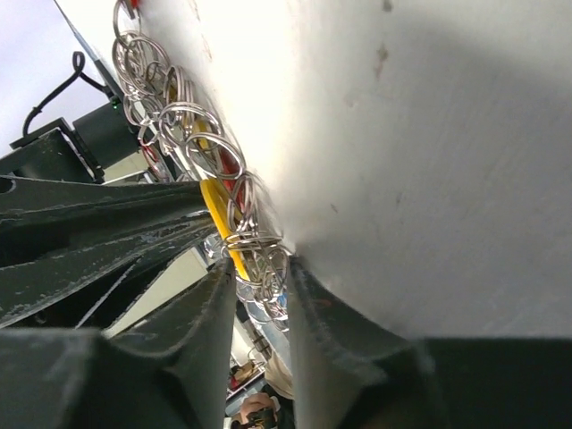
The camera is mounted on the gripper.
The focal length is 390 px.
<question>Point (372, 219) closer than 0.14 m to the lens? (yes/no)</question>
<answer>yes</answer>
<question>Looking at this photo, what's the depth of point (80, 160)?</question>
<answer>about 0.432 m</answer>
